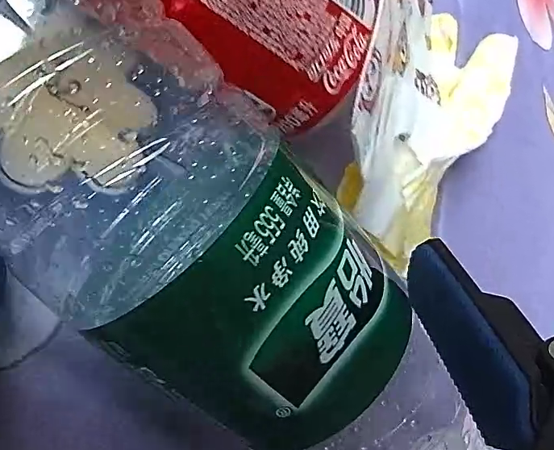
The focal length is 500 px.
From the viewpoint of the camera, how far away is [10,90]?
0.077 meters

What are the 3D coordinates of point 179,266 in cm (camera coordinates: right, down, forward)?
(-1.6, 0.7, 8.0)

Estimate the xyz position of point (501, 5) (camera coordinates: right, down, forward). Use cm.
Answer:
(15.9, -13.8, 29.0)

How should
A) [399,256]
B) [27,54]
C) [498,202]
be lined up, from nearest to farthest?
[27,54], [399,256], [498,202]

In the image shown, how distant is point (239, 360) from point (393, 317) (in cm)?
3.8

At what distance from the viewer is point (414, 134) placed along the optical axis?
16.0 centimetres

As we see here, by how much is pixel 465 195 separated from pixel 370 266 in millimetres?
151

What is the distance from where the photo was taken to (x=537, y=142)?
11.68 inches

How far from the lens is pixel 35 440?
117 millimetres

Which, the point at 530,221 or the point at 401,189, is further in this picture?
the point at 530,221

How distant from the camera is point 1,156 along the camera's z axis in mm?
78

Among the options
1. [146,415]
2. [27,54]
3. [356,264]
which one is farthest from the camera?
[146,415]

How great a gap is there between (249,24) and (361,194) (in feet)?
0.195

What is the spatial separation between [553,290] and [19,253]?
0.309 m

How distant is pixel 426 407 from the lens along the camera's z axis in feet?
0.390

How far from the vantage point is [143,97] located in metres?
0.083

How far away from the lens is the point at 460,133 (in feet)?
0.664

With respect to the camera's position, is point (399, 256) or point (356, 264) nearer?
point (356, 264)

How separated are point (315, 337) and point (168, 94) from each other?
54 mm

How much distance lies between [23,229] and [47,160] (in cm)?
1.4

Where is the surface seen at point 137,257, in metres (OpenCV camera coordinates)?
(-0.023, 0.006, 0.080)

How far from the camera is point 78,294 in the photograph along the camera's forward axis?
8.3 cm

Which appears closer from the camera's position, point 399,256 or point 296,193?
point 296,193
